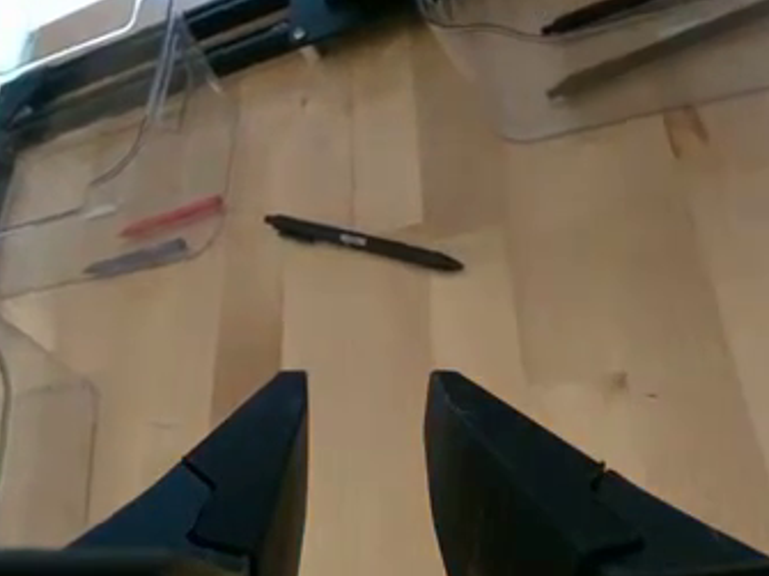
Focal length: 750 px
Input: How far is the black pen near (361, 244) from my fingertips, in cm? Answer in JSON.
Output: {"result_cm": 35.1}
